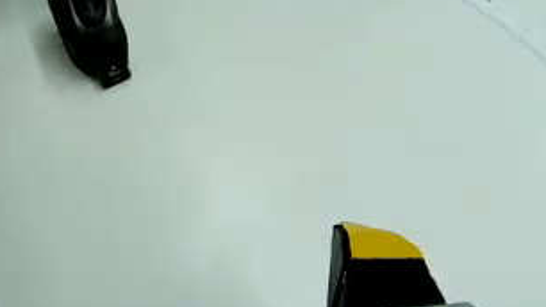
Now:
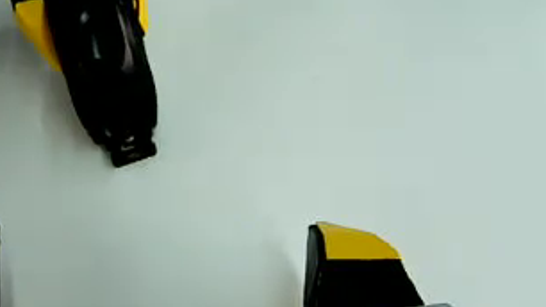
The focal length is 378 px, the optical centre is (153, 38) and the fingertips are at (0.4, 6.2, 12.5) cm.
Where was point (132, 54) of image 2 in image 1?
[111, 13]
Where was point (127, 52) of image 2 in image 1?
[108, 11]
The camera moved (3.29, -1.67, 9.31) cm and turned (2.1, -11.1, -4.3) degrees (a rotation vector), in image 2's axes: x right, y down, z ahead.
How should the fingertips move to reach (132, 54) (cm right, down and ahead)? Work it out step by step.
Match in image 1: (111, 13)
Lens distortion: small
Without the rotation = (111, 13) rotated by (-2.1, 11.1, 4.3) degrees = (186, 27)
Parallax in x = 186 - 132 = 54 px
Pixels from centre = 186 - 153 = 33 px
Depth = (focal length × move right - pixels from centre × move ahead) / parallax = (378 × 3.29 - 33 × 9.31) / 54 = (1243.62 - 307.23) / 54 = 936.39 / 54 = 17.3 cm
Right of the camera = (x - centre x) × depth / focal length = (132 - 153) × 17.3 / 378 = -1.0 cm
Down from the camera = (y - centre y) × depth / focal length = (54 - 38) × 17.3 / 378 = 0.7 cm
Offset = (right, down, depth) - fingertips = (-1.0, 0.7, 17.3) - (0.4, 6.2, 12.5) = (-1.4, -5.5, 4.8) cm
Would the fingertips close on that exact spot? no
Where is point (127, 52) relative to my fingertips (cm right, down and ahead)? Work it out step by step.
Match in image 1: (108, 11)
Lens distortion: small
Without the rotation = (108, 11) rotated by (-2.1, 11.1, 4.3) degrees = (183, 24)
Parallax in x = 183 - 127 = 56 px
Pixels from centre = 183 - 153 = 30 px
Depth = (focal length × move right - pixels from centre × move ahead) / parallax = (378 × 3.29 - 30 × 9.31) / 56 = (1243.62 - 279.3) / 56 = 964.32 / 56 = 17.2 cm
Right of the camera = (x - centre x) × depth / focal length = (127 - 153) × 17.2 / 378 = -1.2 cm
Down from the camera = (y - centre y) × depth / focal length = (52 - 38) × 17.2 / 378 = 0.6 cm
Offset = (right, down, depth) - fingertips = (-1.2, 0.6, 17.2) - (0.4, 6.2, 12.5) = (-1.6, -5.6, 4.7) cm
Would the fingertips close on that exact spot? no
